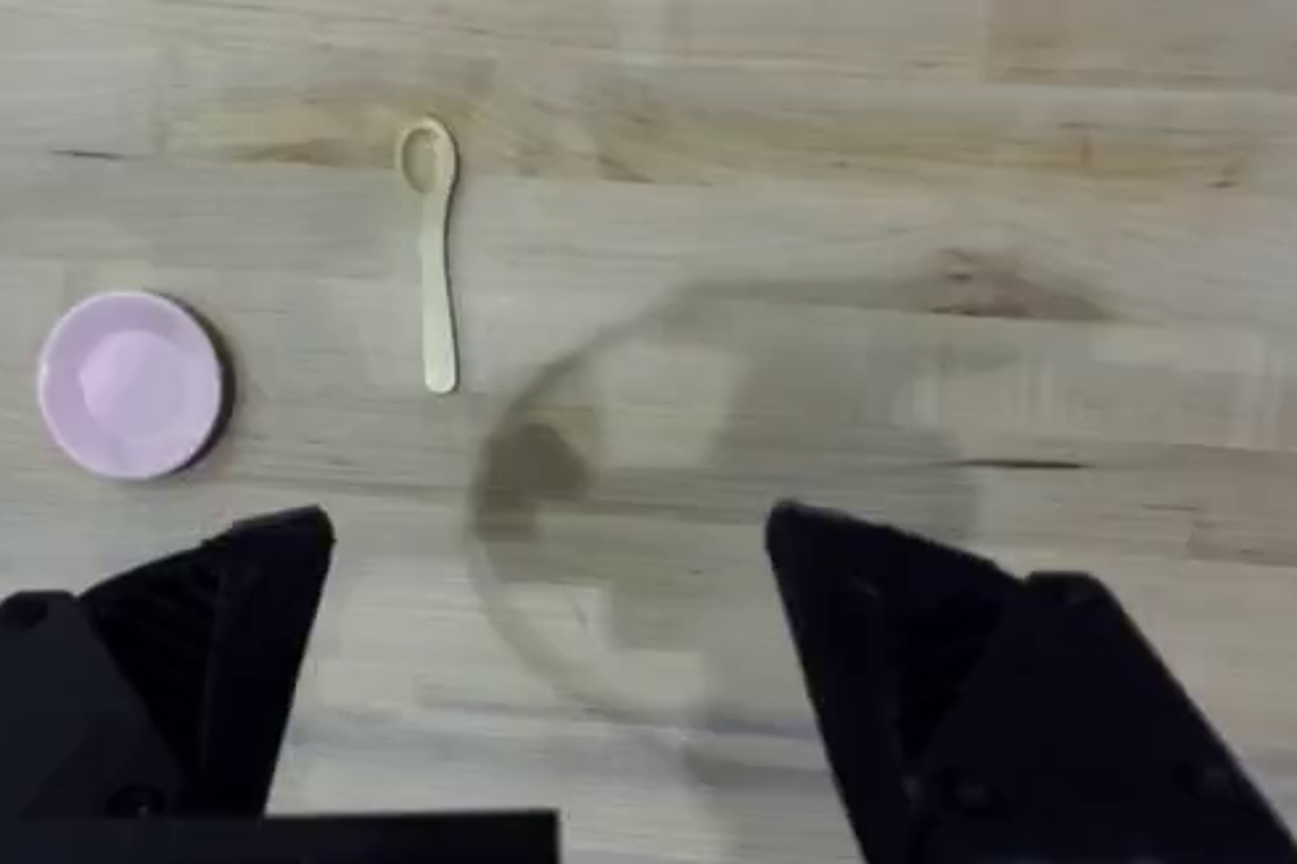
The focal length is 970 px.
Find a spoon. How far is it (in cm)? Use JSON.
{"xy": [431, 252], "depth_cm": 39.6}
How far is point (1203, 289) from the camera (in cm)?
37.9
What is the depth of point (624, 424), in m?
0.40
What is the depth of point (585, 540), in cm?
40.5
